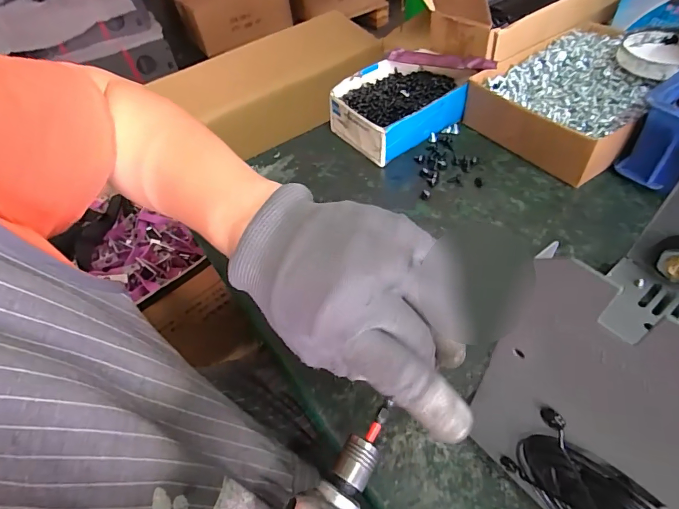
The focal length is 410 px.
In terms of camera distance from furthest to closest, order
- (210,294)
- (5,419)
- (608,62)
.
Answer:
(210,294) > (608,62) > (5,419)

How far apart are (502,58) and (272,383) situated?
44.2 centimetres

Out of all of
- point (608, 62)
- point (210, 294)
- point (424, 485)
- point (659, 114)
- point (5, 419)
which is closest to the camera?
point (5, 419)

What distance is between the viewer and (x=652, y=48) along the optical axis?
46.3 cm

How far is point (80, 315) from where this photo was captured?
0.708ft

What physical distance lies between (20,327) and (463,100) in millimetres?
463

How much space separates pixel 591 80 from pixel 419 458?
0.452 m

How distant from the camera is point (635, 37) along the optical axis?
0.465m

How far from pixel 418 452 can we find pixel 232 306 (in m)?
0.401

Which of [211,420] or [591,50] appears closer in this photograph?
[211,420]

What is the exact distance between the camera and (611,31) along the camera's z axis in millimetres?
497

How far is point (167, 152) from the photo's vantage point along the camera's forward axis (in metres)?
0.257

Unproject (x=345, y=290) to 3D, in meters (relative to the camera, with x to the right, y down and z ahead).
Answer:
(0.003, 0.015, 0.180)

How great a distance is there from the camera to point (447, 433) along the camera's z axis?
0.183 m

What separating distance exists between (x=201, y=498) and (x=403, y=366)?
0.514 ft

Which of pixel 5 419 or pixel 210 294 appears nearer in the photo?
pixel 5 419

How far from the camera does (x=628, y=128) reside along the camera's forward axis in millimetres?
387

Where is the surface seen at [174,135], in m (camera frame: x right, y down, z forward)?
(-0.108, -0.078, 0.271)

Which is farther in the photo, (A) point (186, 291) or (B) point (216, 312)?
(B) point (216, 312)

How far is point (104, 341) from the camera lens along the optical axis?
22.4cm

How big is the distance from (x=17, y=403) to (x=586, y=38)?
2.067ft

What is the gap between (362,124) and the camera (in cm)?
44.6

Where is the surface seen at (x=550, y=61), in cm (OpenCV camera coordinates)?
(24.7, -22.5, 48.4)
